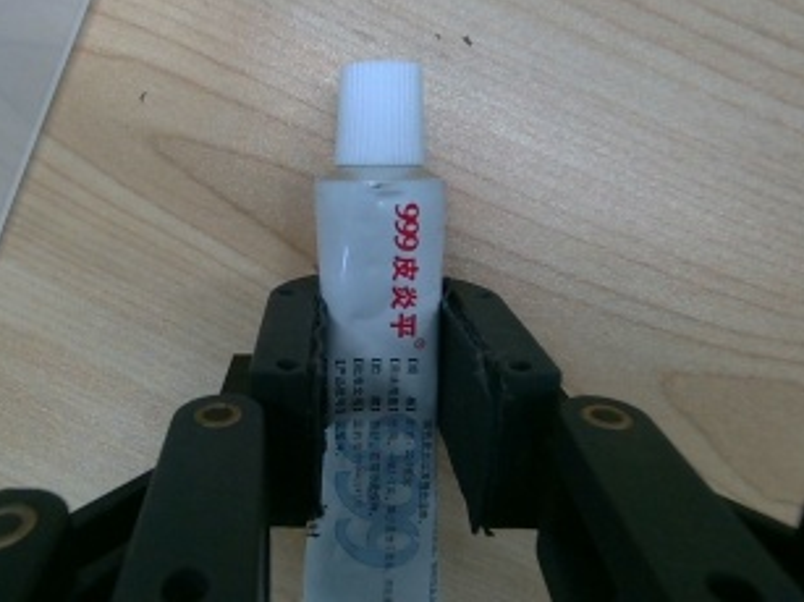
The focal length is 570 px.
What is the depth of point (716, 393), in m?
0.111
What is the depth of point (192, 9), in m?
0.106
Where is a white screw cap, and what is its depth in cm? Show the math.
Position in the image: (381, 108)
Opposite edges: (381, 61), (381, 166)
Span in the image = 166 − 61 = 105 px
Actual span ≈ 1.5 cm
Depth = focal length × actual span / span in the image = 570 × 1.5 / 105 = 8.1 cm
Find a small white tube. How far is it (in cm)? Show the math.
Position in the image: (381, 223)
Opposite edges: (328, 330), (438, 333)
Span in the image = √((438 − 328)² + (333 − 330)²) = 110 px
Actual span ≈ 1.7 cm
Depth = focal length × actual span / span in the image = 570 × 1.7 / 110 = 8.8 cm
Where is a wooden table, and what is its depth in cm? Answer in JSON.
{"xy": [697, 171], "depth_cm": 10.6}
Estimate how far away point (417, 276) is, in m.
0.085
